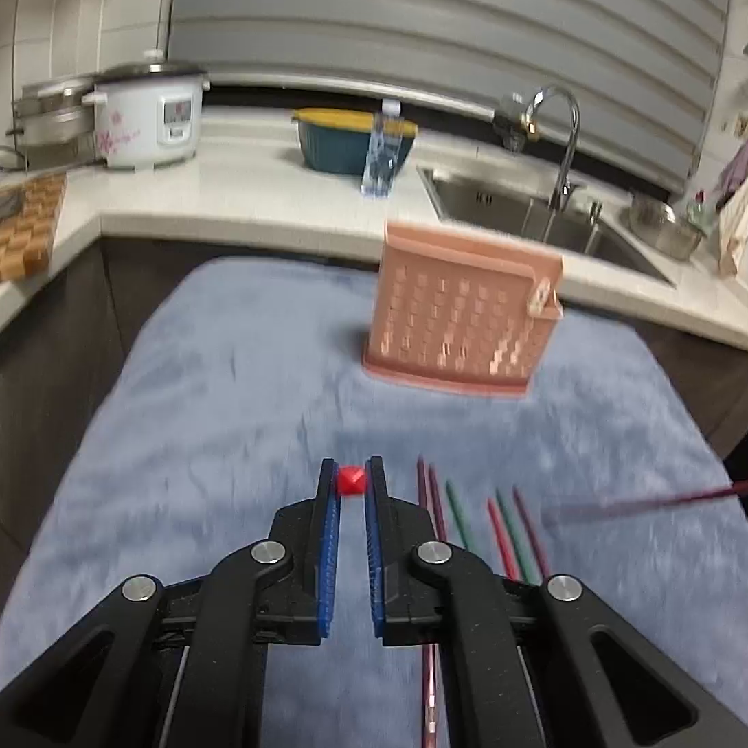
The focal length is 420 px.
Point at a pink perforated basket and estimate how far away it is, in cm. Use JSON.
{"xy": [464, 319], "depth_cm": 37.9}
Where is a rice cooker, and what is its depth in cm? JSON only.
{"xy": [148, 117], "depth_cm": 65.0}
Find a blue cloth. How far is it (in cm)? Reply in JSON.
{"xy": [227, 409], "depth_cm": 36.2}
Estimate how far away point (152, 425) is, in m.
0.336
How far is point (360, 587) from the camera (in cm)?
25.1
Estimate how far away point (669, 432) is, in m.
0.404
